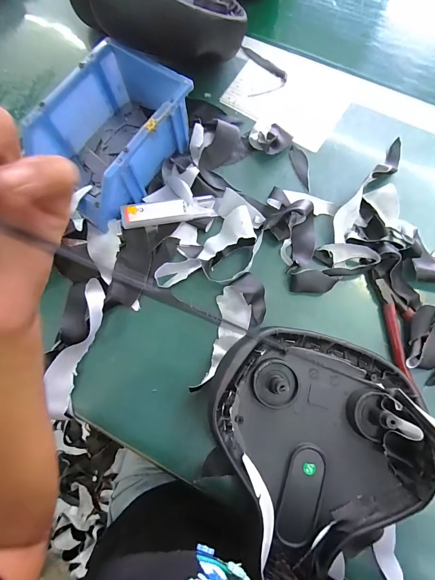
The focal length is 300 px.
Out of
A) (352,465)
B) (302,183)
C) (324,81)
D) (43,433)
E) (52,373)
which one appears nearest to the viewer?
(43,433)

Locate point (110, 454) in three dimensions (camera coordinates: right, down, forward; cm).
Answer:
(-19.9, 30.4, 54.6)

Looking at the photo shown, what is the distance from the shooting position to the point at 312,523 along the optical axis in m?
0.24

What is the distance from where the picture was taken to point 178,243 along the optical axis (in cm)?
34.3

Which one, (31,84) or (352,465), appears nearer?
(352,465)

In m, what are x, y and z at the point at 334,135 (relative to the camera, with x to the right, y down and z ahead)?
(0.152, -0.201, 0.383)

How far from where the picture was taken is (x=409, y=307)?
0.32 meters

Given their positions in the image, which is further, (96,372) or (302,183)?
(302,183)

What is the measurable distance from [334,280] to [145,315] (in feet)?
0.69

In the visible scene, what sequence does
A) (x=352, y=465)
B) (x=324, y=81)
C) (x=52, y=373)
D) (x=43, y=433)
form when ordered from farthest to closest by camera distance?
(x=324, y=81)
(x=52, y=373)
(x=352, y=465)
(x=43, y=433)

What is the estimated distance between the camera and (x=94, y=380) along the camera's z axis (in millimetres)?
316

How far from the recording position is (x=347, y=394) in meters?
0.27

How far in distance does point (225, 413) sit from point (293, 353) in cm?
8.1

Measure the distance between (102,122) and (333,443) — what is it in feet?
1.46

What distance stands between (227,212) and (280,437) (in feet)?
0.77

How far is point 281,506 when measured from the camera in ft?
0.79

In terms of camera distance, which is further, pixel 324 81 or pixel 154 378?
pixel 324 81

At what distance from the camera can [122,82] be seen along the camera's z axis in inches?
14.80

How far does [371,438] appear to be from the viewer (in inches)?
9.70

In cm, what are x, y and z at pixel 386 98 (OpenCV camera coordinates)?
(22.4, -25.4, 39.2)

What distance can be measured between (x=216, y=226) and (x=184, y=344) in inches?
5.62

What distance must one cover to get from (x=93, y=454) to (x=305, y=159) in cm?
58.9

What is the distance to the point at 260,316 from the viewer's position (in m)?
0.32
